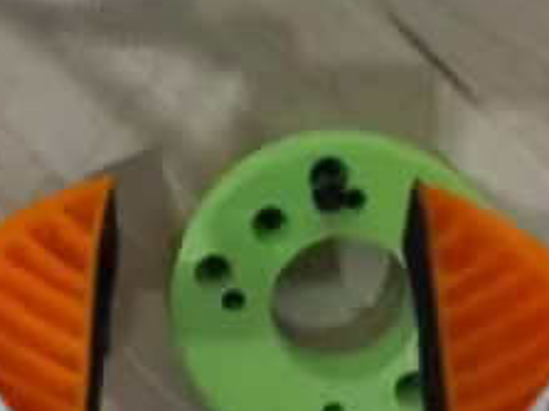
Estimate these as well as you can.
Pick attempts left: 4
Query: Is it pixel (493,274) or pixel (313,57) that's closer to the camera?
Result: pixel (493,274)
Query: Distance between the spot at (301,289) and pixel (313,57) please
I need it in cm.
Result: 6.4 centimeters
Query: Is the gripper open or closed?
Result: It is open
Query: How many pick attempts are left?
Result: There are 4 pick attempts left.
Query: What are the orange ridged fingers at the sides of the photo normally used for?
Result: Gripping objects
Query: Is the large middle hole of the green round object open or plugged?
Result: The large hole is open, and the surface behind it shows through.
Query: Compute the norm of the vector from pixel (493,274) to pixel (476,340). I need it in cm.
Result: 1.8 centimeters
